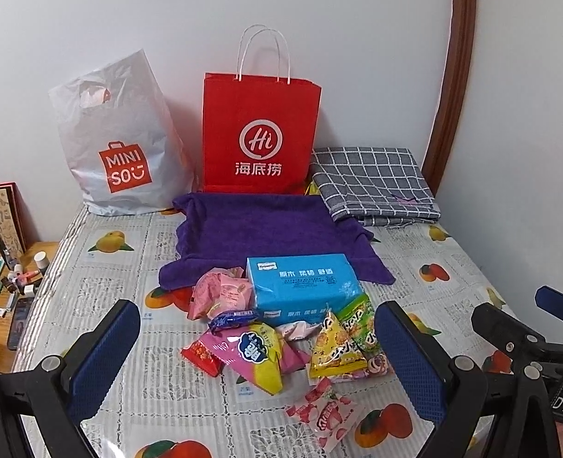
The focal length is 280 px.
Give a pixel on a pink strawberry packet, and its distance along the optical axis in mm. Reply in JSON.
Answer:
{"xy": [325, 412], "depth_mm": 272}

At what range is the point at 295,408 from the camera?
0.274 metres

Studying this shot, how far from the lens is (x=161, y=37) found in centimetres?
47.1

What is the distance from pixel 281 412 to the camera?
11.06 inches

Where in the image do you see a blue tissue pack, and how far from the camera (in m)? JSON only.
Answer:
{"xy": [304, 284], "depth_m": 0.378}

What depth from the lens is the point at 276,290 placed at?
0.364 m

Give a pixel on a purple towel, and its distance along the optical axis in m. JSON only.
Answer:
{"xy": [262, 233], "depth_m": 0.549}

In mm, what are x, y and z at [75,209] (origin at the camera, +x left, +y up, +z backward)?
(570, 52, -638)

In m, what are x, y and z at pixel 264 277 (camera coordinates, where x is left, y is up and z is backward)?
(0.022, -0.066, -0.379)

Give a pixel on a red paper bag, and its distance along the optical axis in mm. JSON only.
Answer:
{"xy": [260, 131], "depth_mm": 529}

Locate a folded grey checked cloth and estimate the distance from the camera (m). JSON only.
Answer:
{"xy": [373, 182], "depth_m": 0.685}

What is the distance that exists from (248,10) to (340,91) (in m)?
0.304

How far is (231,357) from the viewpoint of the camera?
28.2 cm

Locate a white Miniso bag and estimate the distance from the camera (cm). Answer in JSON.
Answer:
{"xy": [119, 141], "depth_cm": 42.8}

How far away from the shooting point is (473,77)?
60.8cm

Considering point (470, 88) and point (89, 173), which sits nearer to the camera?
point (89, 173)

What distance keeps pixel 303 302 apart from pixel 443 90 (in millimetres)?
776

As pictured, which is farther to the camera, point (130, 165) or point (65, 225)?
point (65, 225)

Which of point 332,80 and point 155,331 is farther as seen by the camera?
point 332,80

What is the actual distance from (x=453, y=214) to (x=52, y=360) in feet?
3.126

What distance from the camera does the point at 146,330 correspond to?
33.8cm

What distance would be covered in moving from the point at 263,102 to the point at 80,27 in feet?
1.544

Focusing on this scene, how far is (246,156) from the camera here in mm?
557
